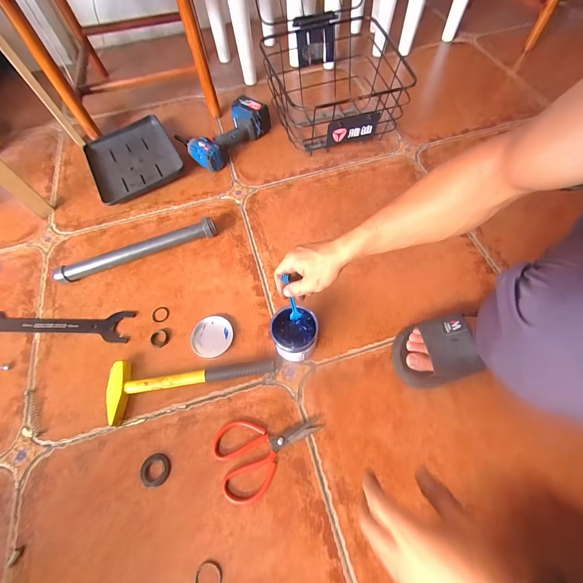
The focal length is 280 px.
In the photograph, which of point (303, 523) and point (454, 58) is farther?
point (454, 58)

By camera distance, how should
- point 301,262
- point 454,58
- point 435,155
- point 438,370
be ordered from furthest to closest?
point 454,58, point 435,155, point 438,370, point 301,262

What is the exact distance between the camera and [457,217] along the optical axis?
1.150 ft

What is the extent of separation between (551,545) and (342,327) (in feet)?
1.459

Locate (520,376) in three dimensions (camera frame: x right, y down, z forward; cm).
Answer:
(17.3, 6.5, 21.6)

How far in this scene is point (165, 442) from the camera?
0.503 m

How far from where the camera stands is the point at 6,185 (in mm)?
648

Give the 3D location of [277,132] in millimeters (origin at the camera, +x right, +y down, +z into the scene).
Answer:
(-41, -470, 842)

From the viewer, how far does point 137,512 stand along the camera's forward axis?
0.459m

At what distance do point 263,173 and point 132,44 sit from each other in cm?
87.9

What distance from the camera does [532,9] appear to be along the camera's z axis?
3.096 ft

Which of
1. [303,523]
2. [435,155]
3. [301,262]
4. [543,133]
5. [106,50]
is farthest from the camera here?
[106,50]

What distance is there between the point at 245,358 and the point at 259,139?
2.089 ft

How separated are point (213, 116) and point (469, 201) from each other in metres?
0.822

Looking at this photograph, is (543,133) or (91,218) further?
(91,218)

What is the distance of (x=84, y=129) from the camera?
826mm

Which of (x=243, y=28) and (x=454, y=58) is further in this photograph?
(x=454, y=58)

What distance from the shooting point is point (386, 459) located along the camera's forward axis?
0.471 metres

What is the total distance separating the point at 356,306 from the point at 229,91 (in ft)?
2.765

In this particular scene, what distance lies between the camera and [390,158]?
2.578 feet

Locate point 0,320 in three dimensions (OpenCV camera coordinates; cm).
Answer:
(-61.9, 6.2, 60.7)

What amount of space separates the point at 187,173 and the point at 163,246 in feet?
0.792

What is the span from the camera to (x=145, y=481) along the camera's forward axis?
0.470 metres
